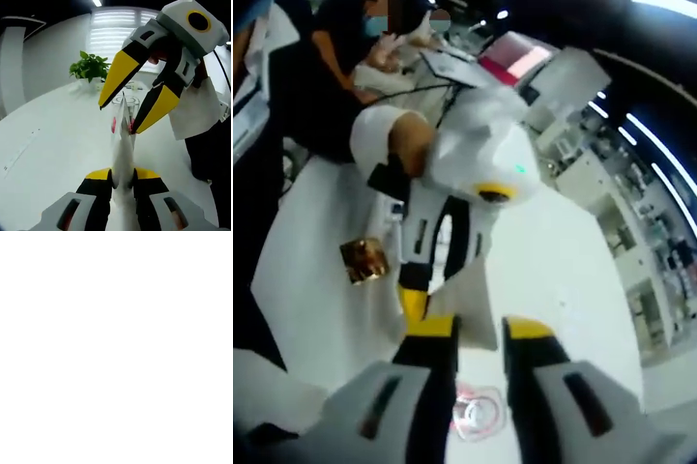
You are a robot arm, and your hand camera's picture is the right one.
The nearer to the camera, of the spot at (387,338) and the spot at (562,238), is the spot at (387,338).
In camera coordinates, the small gold jar seen at (363,259) has a depth of 26 centimetres.
From the viewpoint of this photo, the spot at (333,361) is 17 centimetres away.
The segment joining the spot at (497,159) and the small gold jar seen at (363,259) has a length of 24 centimetres.
The direct distance between the spot at (387,338) and the spot at (333,361) works out to 8 centimetres.
